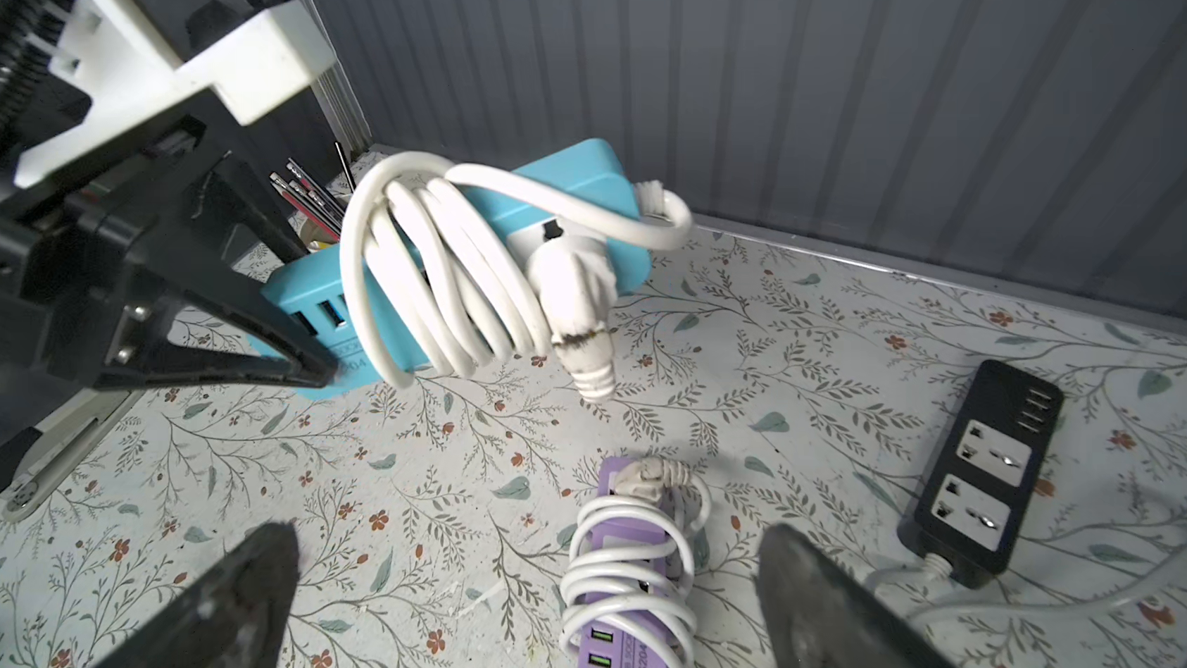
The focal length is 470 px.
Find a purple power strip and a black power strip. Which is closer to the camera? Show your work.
Purple power strip: pixel (622, 664), depth ≈ 26.5 cm
Black power strip: pixel (986, 474), depth ≈ 32.4 cm
Comparison: 26.5 < 32.4
Closer: purple power strip
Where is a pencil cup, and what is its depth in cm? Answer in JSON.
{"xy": [307, 203], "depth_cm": 52.9}
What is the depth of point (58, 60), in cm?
13.9
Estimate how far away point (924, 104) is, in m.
0.411
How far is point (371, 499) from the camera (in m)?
0.426
